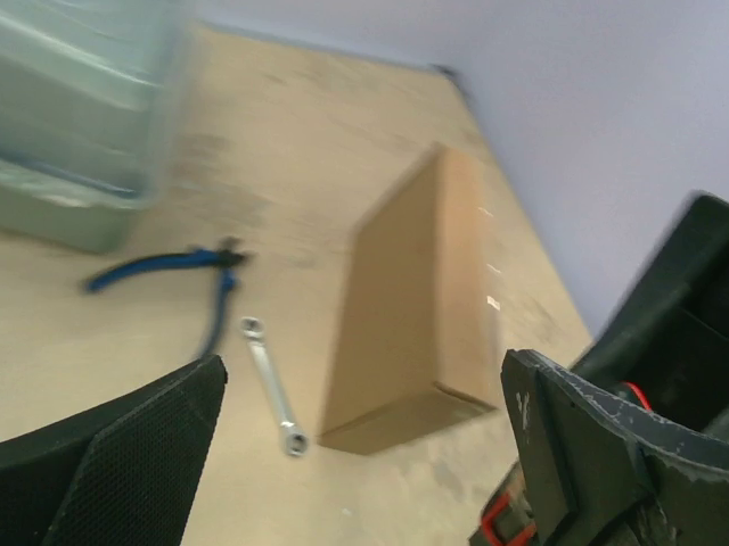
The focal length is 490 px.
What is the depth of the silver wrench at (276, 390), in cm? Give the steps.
Physical size ~ 14.3 cm
Edges: (250, 316), (300, 457)
Apparent size = sqrt((300 - 250)**2 + (457 - 316)**2) = 150 px
Depth = focal length * physical size / apparent size = 490 * 14.3 / 150 = 46.7 cm
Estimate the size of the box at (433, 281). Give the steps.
Physical size ~ 27.7 cm
Edges: (407, 441), (456, 151)
Apparent size = sqrt((456 - 407)**2 + (441 - 151)**2) = 294 px
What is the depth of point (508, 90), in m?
0.92
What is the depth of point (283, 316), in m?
0.51
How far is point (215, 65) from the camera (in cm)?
61.7
